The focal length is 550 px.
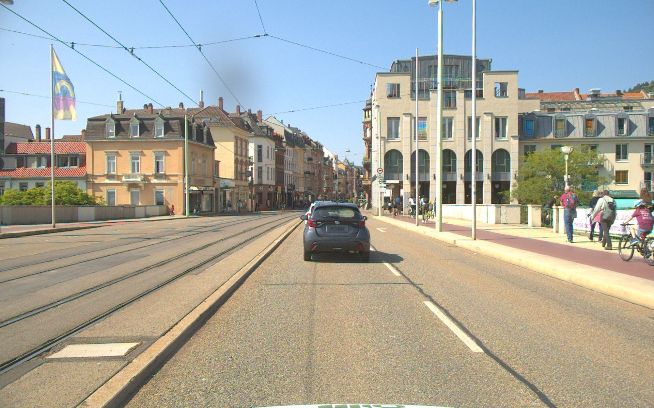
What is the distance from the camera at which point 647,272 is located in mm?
10665

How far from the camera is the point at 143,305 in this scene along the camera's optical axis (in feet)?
25.2

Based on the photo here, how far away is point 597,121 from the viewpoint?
5898 cm

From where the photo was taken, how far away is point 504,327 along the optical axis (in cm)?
685

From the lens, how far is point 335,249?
13827mm

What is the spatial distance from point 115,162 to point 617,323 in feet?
203

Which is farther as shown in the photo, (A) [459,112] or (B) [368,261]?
(A) [459,112]

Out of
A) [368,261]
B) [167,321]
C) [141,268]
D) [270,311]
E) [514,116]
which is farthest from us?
[514,116]

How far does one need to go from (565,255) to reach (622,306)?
5672 millimetres

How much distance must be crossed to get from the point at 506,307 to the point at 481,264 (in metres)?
6.11

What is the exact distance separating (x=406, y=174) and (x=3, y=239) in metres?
41.0

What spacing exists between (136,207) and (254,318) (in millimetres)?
48433

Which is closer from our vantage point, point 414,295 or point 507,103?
point 414,295

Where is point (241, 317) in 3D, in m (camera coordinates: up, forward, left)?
(-1.48, 7.32, 1.21)

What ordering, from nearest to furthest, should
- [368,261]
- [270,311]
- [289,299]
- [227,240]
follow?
1. [270,311]
2. [289,299]
3. [368,261]
4. [227,240]

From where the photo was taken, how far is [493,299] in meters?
8.81

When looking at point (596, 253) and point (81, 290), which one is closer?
point (81, 290)

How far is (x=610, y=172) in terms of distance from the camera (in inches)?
2293

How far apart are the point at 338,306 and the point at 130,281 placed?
432cm

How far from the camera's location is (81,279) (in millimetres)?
10379

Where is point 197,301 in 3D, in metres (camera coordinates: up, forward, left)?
(-1.40, 8.02, 1.97)

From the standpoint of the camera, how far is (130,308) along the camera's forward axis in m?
7.49

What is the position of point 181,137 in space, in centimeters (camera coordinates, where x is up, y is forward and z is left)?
(664, 6100, 1676)
